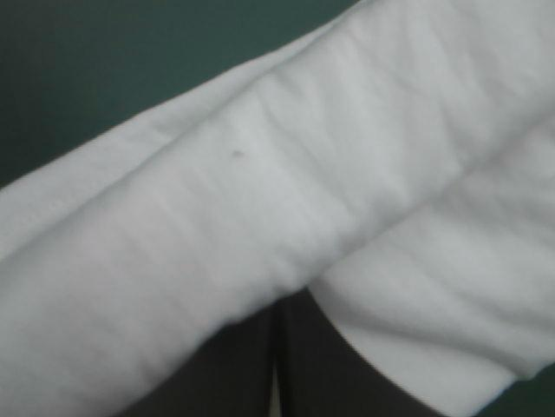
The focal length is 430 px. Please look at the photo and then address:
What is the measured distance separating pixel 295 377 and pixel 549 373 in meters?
0.12

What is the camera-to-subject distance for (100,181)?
0.353 feet

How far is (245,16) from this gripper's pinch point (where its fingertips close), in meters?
0.08

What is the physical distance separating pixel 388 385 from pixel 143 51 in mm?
98

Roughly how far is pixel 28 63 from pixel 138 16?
0.03 m

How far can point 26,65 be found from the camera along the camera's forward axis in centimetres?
11.1

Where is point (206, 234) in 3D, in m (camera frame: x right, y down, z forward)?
(-0.014, 0.010, 0.091)

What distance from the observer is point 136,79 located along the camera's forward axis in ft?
0.38

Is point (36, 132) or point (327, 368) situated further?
point (36, 132)

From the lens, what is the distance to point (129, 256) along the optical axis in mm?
89

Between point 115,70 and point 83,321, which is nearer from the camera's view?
point 83,321

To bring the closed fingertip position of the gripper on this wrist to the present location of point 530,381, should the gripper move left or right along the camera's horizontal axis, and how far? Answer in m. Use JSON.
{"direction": "right", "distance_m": 0.085}

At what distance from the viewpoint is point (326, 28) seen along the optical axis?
0.407 ft

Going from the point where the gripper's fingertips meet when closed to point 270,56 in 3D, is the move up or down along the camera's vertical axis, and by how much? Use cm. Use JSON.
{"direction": "up", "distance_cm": 6.8}

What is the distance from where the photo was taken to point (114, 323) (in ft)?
0.29

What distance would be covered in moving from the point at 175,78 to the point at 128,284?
5.8 cm

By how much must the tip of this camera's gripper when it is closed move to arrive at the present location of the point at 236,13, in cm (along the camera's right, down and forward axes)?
(-1.2, -8.0, 0.0)

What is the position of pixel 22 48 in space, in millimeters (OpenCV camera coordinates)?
(-64, -35, 110)

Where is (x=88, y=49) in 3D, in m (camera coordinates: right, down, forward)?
(-0.048, -0.036, 0.113)

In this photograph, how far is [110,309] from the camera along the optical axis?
8.7 cm

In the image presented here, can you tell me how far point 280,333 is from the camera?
96mm

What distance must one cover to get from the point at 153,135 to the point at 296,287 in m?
0.05

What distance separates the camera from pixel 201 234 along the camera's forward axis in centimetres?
9.1

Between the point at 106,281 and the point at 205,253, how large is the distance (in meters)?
0.02
